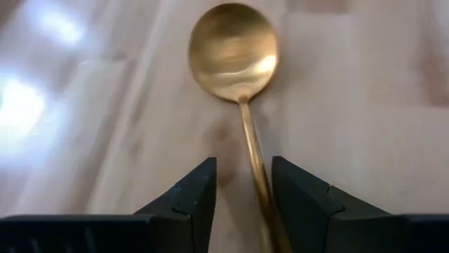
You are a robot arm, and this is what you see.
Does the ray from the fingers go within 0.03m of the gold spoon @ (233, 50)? no
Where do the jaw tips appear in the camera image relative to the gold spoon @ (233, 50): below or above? below
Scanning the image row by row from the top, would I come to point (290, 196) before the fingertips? no
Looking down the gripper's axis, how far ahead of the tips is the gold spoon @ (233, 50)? approximately 0.011m
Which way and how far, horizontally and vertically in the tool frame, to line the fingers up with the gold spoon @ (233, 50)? left by 0.007m, up by 0.053m
